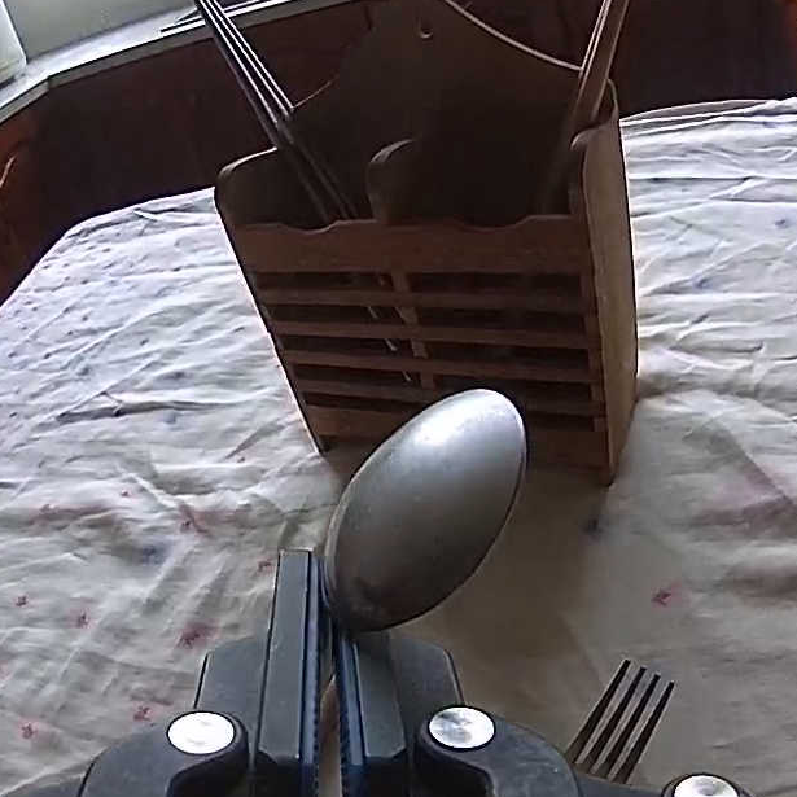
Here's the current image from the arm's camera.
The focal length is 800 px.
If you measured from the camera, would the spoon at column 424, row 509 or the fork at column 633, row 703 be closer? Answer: the spoon
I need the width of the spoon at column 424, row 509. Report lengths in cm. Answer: 2.1 cm
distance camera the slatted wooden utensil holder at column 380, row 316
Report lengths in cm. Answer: 30.9 cm
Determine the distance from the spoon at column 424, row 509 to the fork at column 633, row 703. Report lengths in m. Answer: 0.164 m
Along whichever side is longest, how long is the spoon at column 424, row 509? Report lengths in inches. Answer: 1.5 in
